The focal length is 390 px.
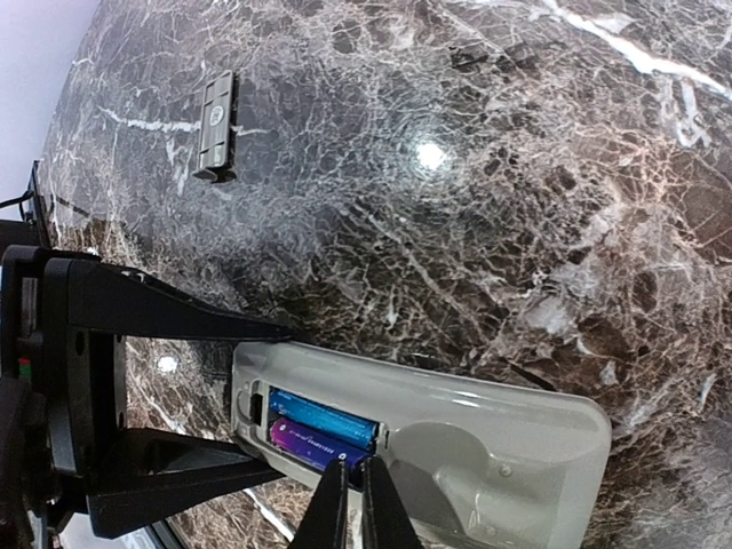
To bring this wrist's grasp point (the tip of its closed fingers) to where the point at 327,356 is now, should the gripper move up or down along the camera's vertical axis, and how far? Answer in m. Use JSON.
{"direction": "up", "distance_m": 0.027}

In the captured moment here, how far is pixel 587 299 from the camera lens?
0.312 feet

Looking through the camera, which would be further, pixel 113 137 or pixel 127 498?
pixel 113 137

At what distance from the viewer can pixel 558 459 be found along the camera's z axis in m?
0.08

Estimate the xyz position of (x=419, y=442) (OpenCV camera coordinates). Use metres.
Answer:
(0.017, 0.044, 0.096)

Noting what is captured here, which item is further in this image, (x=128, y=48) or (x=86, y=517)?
(x=86, y=517)

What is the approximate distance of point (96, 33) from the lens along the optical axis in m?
0.37

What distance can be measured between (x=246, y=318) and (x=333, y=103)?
89 millimetres

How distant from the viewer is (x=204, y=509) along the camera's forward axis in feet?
0.61

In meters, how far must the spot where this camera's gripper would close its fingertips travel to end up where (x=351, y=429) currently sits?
0.02

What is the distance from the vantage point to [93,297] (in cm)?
9.8

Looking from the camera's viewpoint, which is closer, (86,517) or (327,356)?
(327,356)

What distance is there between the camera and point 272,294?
0.521 feet

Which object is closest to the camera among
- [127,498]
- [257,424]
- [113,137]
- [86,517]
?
[127,498]

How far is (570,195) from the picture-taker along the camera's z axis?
0.323 ft

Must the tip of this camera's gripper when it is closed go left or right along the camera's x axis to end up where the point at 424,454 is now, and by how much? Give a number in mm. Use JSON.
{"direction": "right", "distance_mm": 18}

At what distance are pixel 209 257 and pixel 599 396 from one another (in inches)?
6.79

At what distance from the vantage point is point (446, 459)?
91 millimetres

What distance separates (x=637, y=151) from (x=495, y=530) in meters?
0.11

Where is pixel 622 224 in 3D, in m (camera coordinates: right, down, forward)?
(0.074, -0.014, 0.090)

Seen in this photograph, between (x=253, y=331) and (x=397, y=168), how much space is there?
2.90 inches

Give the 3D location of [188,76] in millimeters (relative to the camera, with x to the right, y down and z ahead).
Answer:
(-105, -125, 210)

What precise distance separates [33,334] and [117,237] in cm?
18.1

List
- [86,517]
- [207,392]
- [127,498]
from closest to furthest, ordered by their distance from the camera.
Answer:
[127,498] < [207,392] < [86,517]

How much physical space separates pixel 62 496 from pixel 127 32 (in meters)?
0.40

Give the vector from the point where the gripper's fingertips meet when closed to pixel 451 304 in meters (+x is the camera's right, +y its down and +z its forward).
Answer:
(0.029, -0.043, 0.024)

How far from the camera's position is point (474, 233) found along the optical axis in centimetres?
11.4
